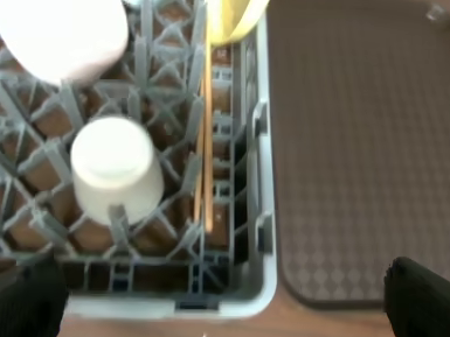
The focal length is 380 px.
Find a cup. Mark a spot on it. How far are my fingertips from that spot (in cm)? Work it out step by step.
Where the fingertips would meet: pixel (221, 274), depth ≈ 9.5 cm
Cup: pixel (117, 170), depth ≈ 26.3 cm
Forward = object depth - fingertip depth = 26.3 - 9.5 = 16.8 cm
Right of the fingertips ≈ -7.4 cm
Down from the fingertips ≈ -1.3 cm
Straight-line distance = sqrt(forward^2 + right^2 + down^2) = sqrt(16.8^2 + (-7.4)^2 + (-1.3)^2) = 18.4 cm
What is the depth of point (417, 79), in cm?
49.3
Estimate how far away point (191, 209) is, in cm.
35.7
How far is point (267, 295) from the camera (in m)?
0.253
